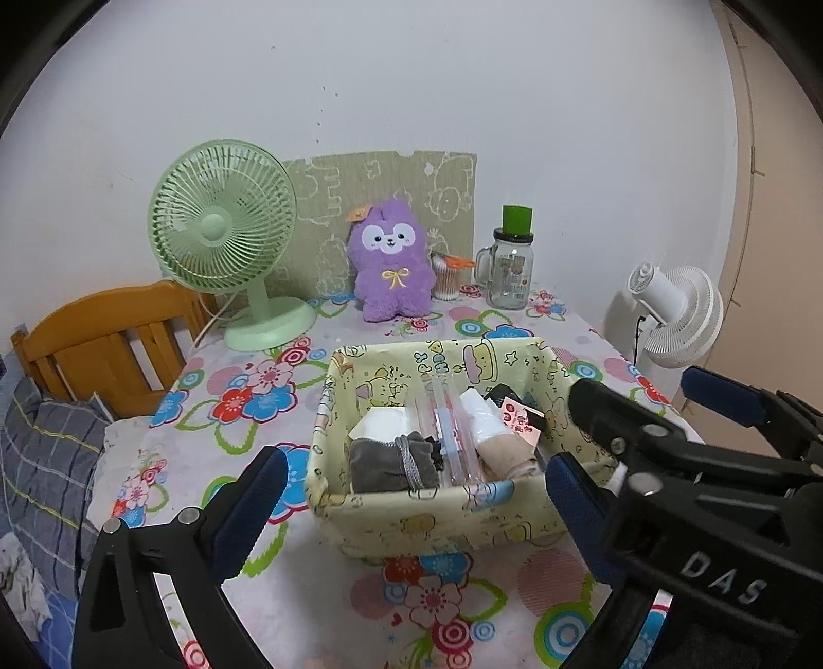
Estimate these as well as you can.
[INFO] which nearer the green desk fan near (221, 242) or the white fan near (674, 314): the green desk fan
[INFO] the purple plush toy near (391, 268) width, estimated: 13.3 cm
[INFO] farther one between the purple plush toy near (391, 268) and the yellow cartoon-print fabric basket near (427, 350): the purple plush toy
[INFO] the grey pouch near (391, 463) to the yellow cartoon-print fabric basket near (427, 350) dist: 12.4 cm
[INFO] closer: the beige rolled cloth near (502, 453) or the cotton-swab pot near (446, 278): the beige rolled cloth
